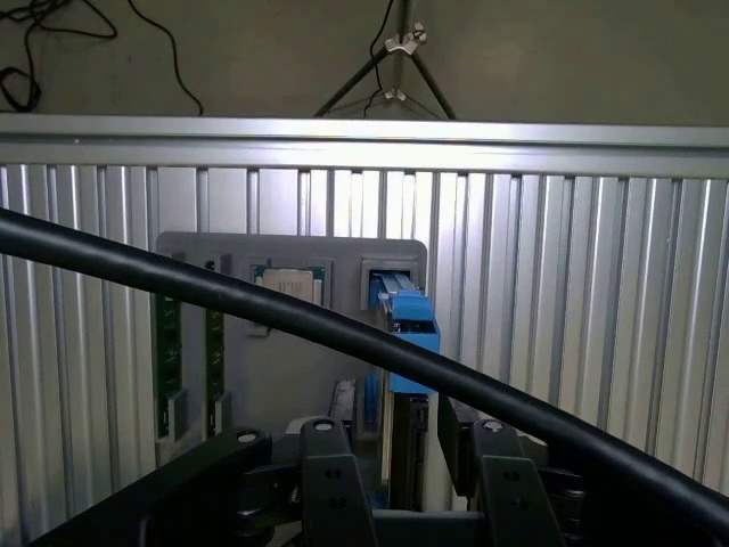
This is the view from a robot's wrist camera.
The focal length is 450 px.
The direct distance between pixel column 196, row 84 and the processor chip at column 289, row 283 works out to 105.6 centimeters.
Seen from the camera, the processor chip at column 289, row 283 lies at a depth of 32.8 centimeters.
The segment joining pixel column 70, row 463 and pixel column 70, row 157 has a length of 25.2 centimeters.
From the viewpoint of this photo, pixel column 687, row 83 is 115.2 centimeters away.
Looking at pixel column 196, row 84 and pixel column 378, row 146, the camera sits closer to pixel column 378, row 146.
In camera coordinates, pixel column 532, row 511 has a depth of 7.2 centimeters.
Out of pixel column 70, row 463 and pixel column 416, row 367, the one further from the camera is pixel column 70, row 463.
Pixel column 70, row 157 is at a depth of 34.3 centimeters.
